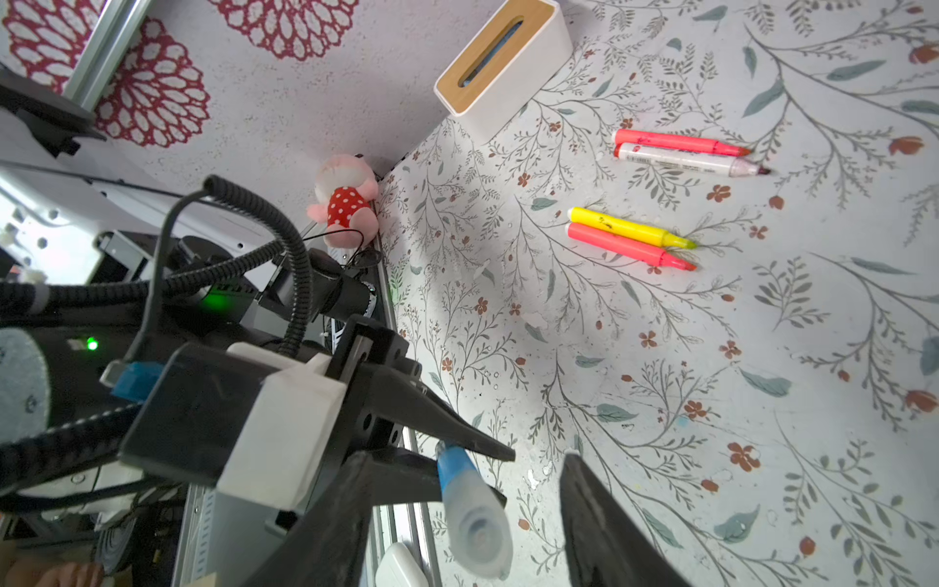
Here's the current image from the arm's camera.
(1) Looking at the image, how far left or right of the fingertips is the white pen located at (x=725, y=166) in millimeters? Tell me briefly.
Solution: Something like 226 millimeters to the right.
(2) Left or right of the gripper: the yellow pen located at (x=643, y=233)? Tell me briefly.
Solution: Easy: right.
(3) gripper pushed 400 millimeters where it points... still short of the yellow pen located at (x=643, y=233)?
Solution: no
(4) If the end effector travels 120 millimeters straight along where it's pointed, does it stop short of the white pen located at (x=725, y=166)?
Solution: yes
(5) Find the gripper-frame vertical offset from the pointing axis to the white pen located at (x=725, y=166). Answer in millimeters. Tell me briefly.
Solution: You'd move 47 millimeters up.
